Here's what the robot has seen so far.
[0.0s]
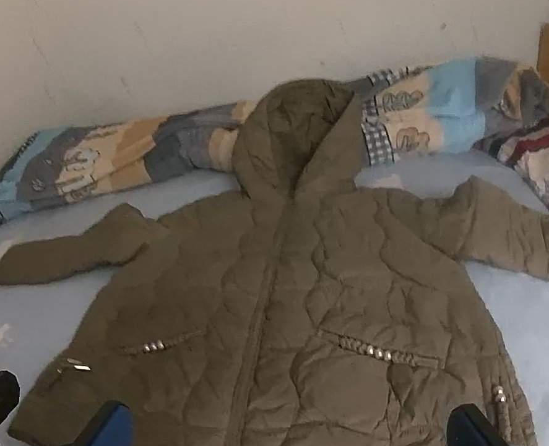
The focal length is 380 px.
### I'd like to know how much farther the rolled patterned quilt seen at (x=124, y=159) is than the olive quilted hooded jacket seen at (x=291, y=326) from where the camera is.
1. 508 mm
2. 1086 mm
1. 508 mm

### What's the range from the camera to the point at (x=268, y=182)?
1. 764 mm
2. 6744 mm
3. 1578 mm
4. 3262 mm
1. 764 mm

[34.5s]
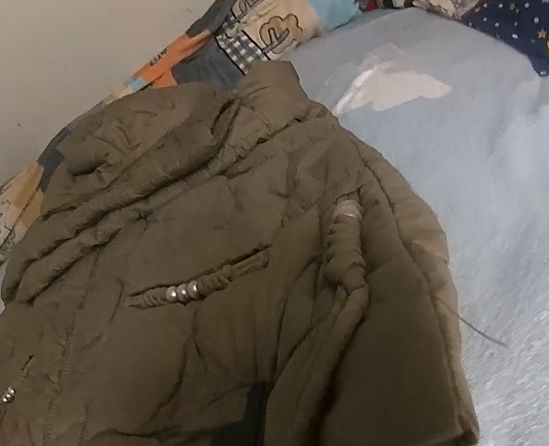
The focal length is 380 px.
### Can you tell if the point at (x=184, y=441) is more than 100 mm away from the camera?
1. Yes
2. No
1. Yes

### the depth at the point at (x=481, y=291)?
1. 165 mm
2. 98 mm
1. 165 mm

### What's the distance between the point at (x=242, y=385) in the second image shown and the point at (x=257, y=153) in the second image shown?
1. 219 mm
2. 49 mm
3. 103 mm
1. 219 mm

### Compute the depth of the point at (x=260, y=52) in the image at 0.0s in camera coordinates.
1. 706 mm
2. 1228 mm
2. 1228 mm

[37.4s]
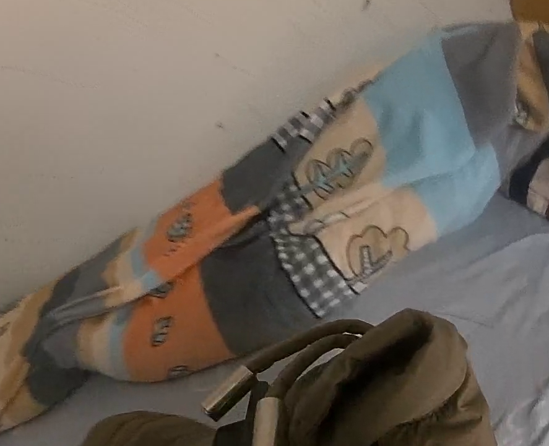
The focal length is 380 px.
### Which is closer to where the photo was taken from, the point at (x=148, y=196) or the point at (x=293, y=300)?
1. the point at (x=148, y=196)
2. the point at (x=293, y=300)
2. the point at (x=293, y=300)

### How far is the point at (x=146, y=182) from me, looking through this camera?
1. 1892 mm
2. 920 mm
2. 920 mm

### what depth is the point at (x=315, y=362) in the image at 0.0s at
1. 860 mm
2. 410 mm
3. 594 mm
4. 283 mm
2. 410 mm

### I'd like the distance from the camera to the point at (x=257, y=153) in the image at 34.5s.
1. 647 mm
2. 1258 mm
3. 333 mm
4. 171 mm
3. 333 mm

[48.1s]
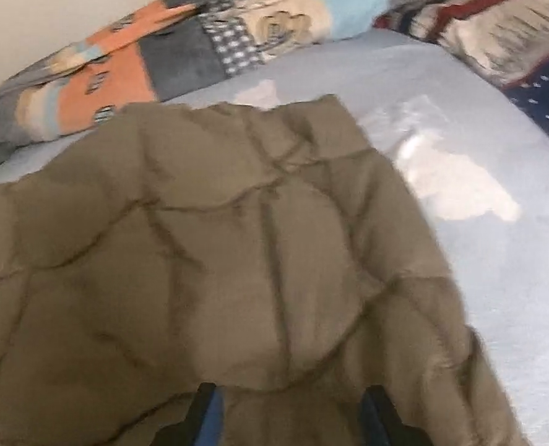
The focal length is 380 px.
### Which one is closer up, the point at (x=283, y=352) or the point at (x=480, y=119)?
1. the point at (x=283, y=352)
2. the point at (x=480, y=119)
1. the point at (x=283, y=352)

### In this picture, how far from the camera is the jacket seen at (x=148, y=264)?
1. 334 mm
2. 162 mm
2. 162 mm

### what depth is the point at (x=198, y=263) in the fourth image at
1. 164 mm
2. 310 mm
1. 164 mm

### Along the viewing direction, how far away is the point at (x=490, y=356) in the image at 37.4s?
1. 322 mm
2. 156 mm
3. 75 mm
1. 322 mm

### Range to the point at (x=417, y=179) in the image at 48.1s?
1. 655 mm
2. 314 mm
2. 314 mm

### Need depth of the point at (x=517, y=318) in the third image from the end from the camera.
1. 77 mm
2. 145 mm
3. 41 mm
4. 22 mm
2. 145 mm

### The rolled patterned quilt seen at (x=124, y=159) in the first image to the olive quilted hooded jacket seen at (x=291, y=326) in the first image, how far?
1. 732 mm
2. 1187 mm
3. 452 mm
1. 732 mm

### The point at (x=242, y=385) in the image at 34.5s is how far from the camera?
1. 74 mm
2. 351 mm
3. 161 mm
3. 161 mm

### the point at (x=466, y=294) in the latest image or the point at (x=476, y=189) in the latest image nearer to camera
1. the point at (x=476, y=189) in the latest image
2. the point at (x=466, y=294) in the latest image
2. the point at (x=466, y=294) in the latest image

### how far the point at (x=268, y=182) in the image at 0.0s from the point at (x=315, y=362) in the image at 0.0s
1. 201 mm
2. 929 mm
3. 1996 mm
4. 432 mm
4. 432 mm

